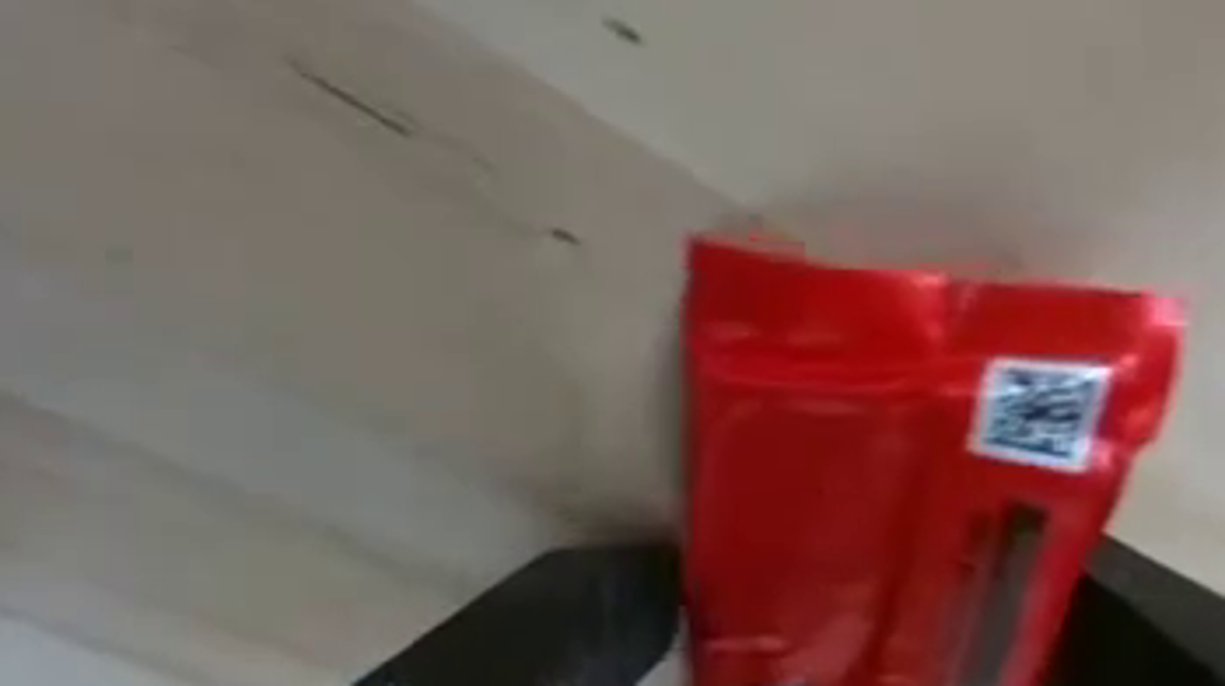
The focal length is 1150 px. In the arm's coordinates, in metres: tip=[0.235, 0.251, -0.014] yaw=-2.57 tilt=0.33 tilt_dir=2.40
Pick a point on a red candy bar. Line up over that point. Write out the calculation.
Red candy bar: at (901, 628)
Spot straight below the gripper: (852, 585)
Error right in the image ~ 0.001 m
Error up in the image ~ 0.012 m, after correcting for the viewing angle (in raw pixels, the point is below the landing spot)
Image right, in the arm's axes = (cos(yaw), sin(yaw)) = (cos(-2.57), sin(-2.57)) = (-0.841, -0.541)
Image up, in the arm's axes = (-sin(yaw), cos(yaw)) = (0.541, -0.841)
Move = error right * image right + error up * image up = 0.001 * (-0.841, -0.541) + 0.012 * (0.541, -0.841) = (0.006, -0.011) m
Goal = tip + move = (0.235, 0.251) + (0.006, -0.011) = (0.241, 0.240) m
Length of the move = sqrt(0.006**2 + (-0.011)**2) = 0.013 m
Lined up to begin with (within 0.02 m)? 0.013 < 0.02, so yes
